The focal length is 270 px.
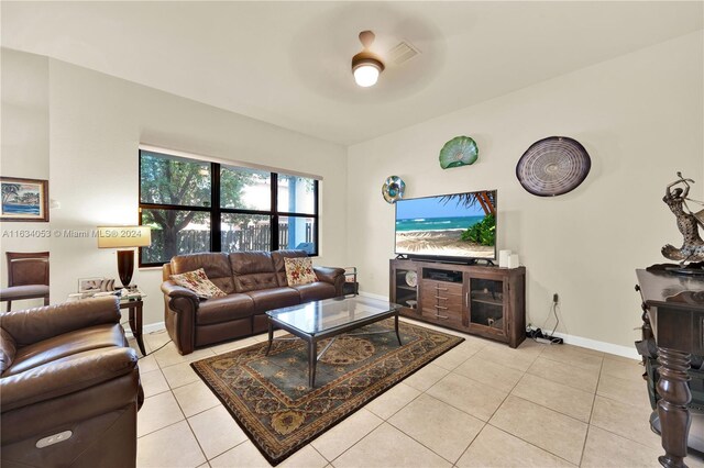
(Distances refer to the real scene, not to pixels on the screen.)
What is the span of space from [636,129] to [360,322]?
299 cm

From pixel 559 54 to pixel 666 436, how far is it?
285cm

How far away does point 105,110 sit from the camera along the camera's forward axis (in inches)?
113

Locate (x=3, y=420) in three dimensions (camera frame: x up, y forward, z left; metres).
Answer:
(-0.61, 0.90, 1.14)

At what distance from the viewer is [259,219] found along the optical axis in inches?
165

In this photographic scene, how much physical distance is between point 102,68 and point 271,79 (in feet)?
5.36

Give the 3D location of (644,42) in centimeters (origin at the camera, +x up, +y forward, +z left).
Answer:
(163, 234, -248)

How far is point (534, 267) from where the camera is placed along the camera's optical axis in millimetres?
2992

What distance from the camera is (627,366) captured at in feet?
7.57

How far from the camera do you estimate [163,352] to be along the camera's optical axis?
2607mm

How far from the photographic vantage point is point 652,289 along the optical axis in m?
1.34

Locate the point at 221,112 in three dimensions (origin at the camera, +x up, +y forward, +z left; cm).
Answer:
(161, 364, 173)

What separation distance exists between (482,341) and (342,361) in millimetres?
1519

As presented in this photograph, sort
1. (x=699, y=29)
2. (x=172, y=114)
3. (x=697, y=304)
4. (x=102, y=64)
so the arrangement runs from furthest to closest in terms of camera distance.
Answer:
(x=172, y=114), (x=102, y=64), (x=699, y=29), (x=697, y=304)

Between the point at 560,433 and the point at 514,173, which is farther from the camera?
the point at 514,173

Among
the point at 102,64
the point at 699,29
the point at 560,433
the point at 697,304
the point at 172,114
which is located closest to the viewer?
the point at 697,304

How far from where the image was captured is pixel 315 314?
8.21 feet

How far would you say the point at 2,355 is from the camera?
4.66 feet

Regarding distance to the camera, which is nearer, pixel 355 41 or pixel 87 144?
pixel 355 41

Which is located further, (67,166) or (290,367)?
(67,166)

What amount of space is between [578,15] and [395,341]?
3098 mm

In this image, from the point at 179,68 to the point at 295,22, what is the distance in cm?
140

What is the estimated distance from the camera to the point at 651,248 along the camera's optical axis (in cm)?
239
